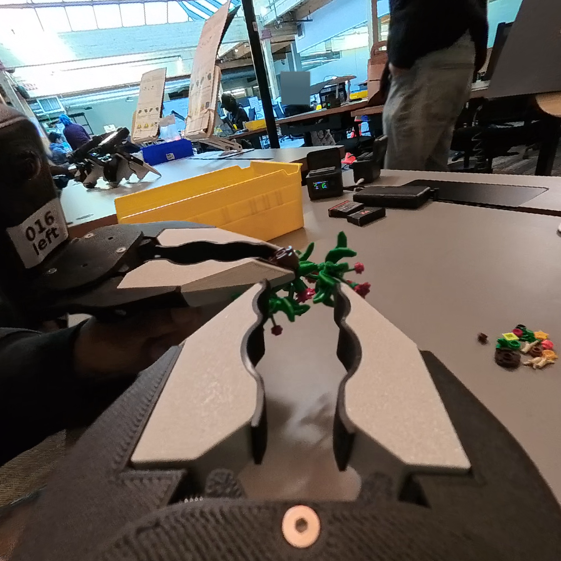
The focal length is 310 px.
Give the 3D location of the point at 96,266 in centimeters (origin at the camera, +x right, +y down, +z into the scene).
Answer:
(-11.2, -0.7, 20.2)

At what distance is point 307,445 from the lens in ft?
0.62

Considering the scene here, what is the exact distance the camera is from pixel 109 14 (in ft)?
17.98

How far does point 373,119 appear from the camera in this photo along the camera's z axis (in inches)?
88.64

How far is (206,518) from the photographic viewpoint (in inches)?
1.89

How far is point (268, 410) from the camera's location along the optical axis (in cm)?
22.1

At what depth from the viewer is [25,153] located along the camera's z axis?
0.18 metres

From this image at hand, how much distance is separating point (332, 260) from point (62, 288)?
0.515 ft

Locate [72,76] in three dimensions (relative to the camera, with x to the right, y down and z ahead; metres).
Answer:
(-3.254, -3.175, 5.594)

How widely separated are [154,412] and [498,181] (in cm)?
68.5

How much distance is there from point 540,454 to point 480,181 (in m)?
0.57

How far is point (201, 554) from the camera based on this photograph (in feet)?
0.14

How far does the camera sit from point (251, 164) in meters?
0.69

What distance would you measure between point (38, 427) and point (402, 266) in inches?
15.16

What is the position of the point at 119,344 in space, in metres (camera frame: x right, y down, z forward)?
(-0.120, 0.050, 0.241)

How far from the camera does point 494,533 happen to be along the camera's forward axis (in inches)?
1.79
